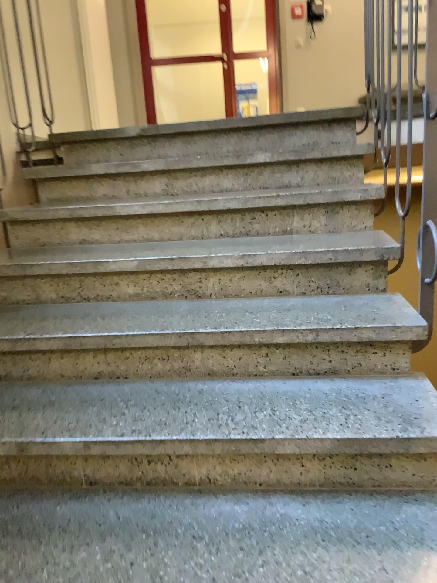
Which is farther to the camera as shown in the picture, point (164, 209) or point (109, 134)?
point (109, 134)

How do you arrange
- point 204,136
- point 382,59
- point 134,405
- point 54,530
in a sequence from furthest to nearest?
point 204,136 > point 382,59 > point 134,405 > point 54,530

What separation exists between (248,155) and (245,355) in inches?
43.5

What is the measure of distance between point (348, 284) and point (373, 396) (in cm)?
46

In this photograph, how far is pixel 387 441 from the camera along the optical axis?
1.13m

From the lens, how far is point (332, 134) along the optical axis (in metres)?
2.30

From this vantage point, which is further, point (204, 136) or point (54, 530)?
point (204, 136)

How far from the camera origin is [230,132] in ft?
7.99

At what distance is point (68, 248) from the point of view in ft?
6.46

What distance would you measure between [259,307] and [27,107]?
240cm

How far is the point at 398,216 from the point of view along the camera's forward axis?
1.66 metres

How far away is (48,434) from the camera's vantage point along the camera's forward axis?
4.11 ft

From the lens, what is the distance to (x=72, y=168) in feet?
7.84

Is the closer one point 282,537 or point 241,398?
point 282,537

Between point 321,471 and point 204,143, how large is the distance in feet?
5.54

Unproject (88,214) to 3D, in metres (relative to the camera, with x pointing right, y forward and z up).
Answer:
(-0.56, 2.10, 0.31)

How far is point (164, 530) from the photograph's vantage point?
1.10 metres

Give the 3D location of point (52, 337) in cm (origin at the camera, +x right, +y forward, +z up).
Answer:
(-51, 150, -16)

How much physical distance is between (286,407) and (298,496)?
214mm

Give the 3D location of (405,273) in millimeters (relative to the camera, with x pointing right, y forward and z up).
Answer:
(651, 1683, 41)

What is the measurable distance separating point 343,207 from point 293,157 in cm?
40

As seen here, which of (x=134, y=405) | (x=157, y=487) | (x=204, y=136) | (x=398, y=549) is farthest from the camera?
(x=204, y=136)

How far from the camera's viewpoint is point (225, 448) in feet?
3.97
